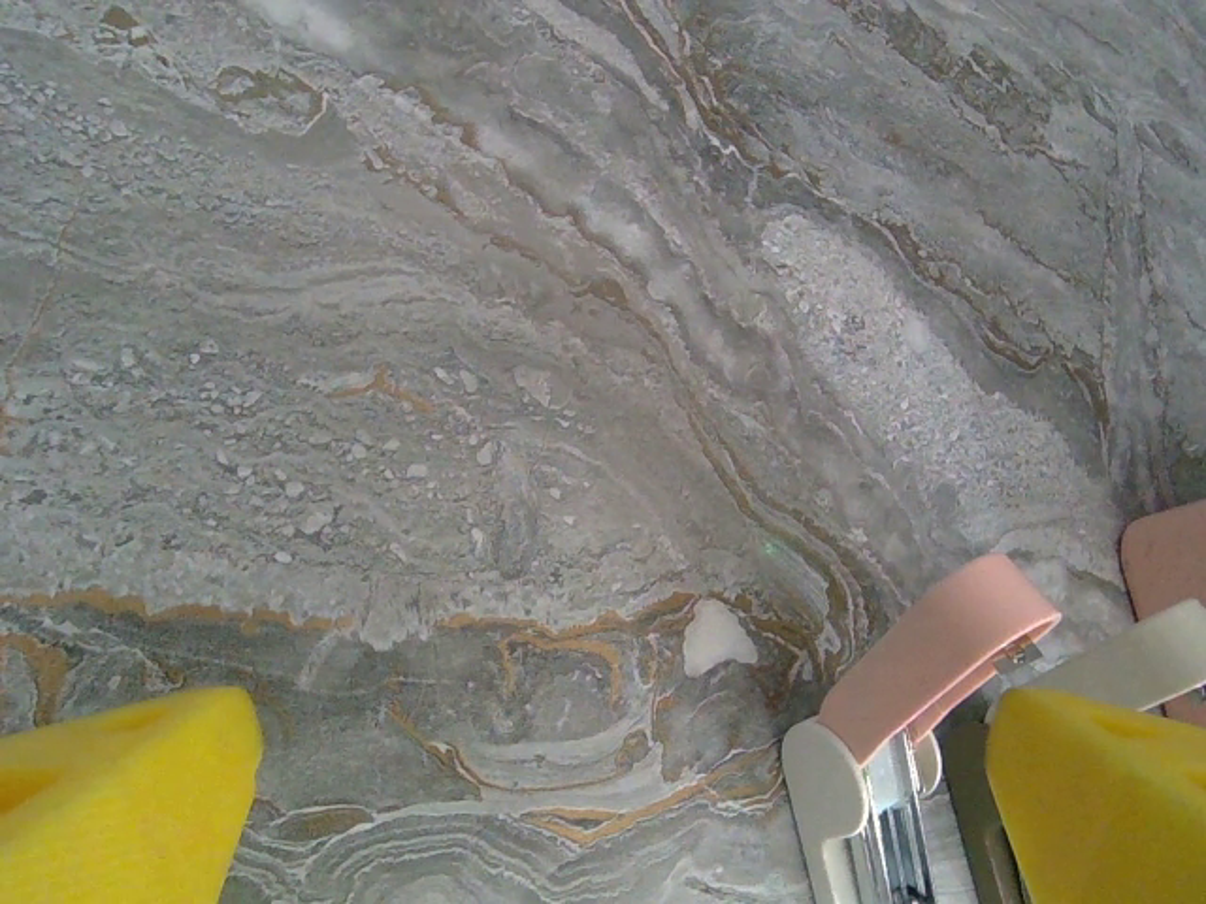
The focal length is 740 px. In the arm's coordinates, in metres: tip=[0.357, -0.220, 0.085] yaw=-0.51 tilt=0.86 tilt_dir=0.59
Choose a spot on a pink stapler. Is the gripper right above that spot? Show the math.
Pink stapler: pixel (860, 763)
Where the gripper would land: (467, 711)
Gap right in the image ~ 0.081 m
Gap up in the image ~ -0.012 m
Image right, in the arm's axes = (cos(yaw), sin(yaw)) = (cos(-0.51), sin(-0.51)) = (0.873, -0.488)
Image up, in the arm's axes = (-sin(yaw), cos(yaw)) = (0.488, 0.873)
Move = gap right * image right + gap up * image up = 0.081 * (0.873, -0.488) + (-0.012) * (0.488, 0.873) = (0.065, -0.050) m
Goal = tip + move = (0.357, -0.220) + (0.065, -0.050) = (0.422, -0.270) m
Distance to move = sqrt(0.065**2 + (-0.050)**2) = 0.082 m
Lined up (within 0.02 m)? 0.082 >= 0.02, so no
